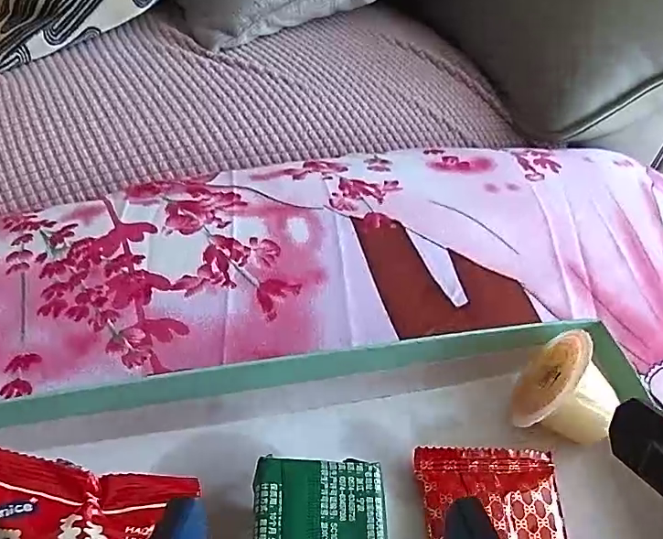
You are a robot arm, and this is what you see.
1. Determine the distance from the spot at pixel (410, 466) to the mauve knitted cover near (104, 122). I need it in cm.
27.5 cm.
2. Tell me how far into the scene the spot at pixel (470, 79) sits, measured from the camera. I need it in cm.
43.7 cm.
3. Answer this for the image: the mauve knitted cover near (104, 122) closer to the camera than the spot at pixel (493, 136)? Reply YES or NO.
YES.
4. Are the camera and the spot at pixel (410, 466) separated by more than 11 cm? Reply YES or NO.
YES.
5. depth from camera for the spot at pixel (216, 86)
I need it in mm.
364 mm.
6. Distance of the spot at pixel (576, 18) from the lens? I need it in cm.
40.6 cm.
